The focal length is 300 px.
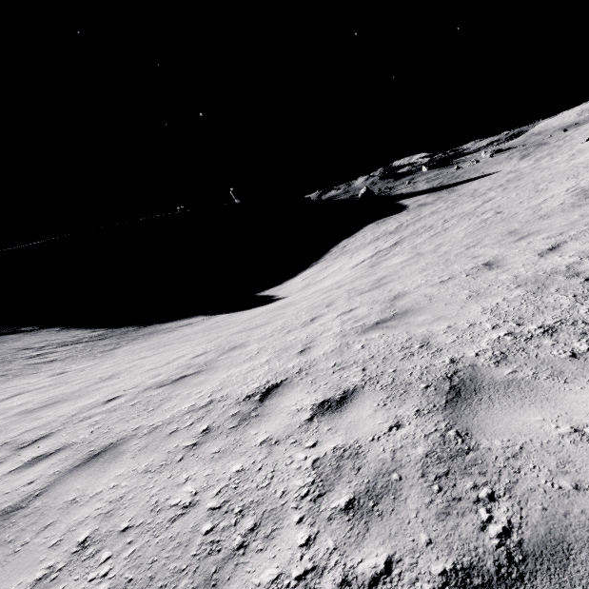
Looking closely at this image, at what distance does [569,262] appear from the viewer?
510cm

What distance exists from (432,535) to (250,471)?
4.66ft

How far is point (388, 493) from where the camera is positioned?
6.13 ft

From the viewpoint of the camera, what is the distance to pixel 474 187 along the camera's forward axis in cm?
4342

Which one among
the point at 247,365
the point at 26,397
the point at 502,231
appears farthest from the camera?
the point at 502,231

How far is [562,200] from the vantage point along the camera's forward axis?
11.6 metres

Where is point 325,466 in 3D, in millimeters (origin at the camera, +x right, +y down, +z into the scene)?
(231, 1280, 2258)

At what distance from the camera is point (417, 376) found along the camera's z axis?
10.2 feet

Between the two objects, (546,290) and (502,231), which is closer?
(546,290)

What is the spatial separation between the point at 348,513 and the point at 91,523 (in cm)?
215

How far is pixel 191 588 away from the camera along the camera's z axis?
5.45 ft

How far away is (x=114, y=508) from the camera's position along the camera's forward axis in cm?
255

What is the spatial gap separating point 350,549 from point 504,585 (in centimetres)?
68

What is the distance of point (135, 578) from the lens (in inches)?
72.2

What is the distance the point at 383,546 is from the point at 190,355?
7788 millimetres

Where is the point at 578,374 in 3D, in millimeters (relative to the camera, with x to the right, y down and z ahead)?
(2190, 621, 2385)

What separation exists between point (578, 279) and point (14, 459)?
8.37m

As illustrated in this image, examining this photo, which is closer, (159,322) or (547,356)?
(547,356)

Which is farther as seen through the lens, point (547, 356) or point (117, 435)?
point (117, 435)

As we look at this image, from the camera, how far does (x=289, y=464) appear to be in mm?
2402

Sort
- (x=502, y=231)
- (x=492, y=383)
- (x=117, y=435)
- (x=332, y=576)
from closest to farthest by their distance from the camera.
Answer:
(x=332, y=576)
(x=492, y=383)
(x=117, y=435)
(x=502, y=231)

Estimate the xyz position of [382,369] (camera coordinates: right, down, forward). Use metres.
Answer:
(1.00, 0.86, 3.49)

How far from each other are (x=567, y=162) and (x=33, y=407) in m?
36.7
